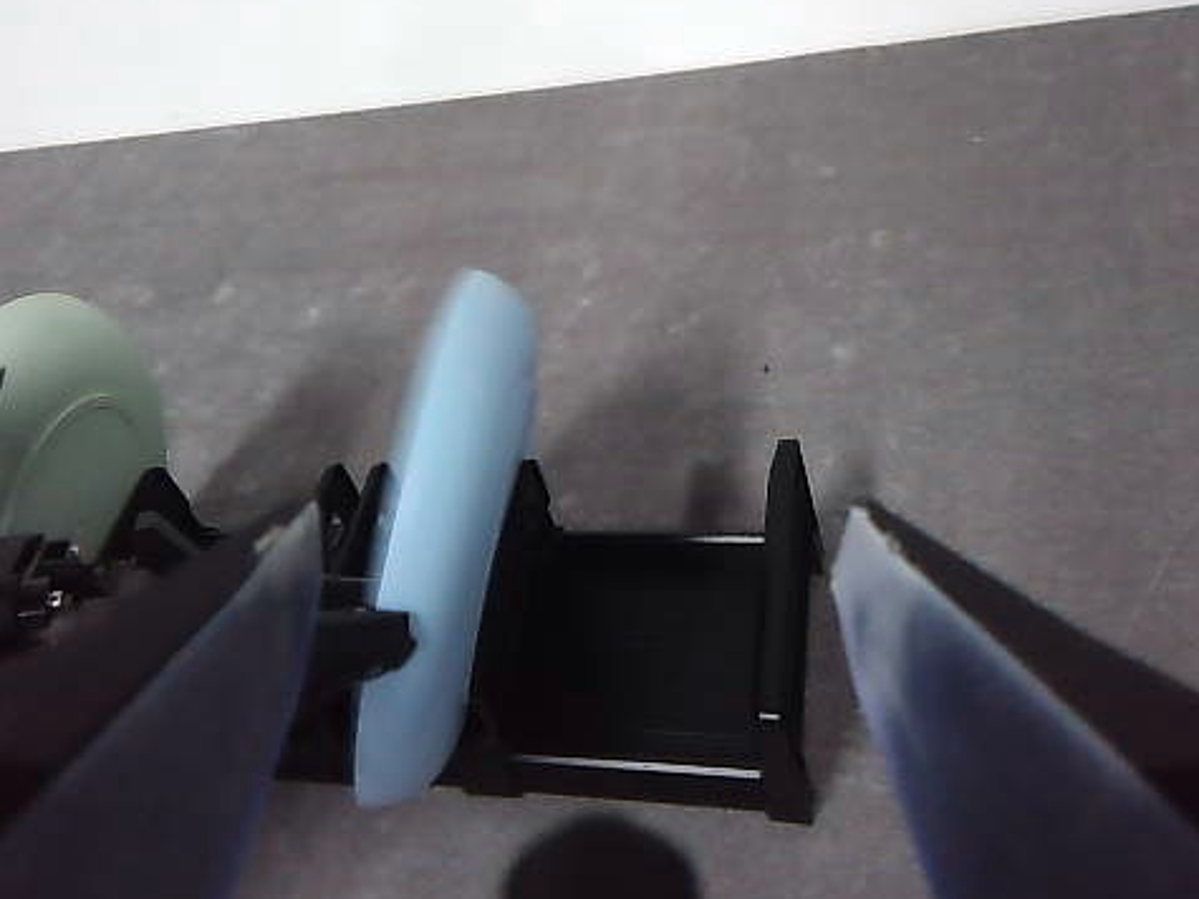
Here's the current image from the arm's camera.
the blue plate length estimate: 0.179 meters
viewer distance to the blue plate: 0.345 meters
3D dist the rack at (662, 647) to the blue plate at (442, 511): 0.177 meters
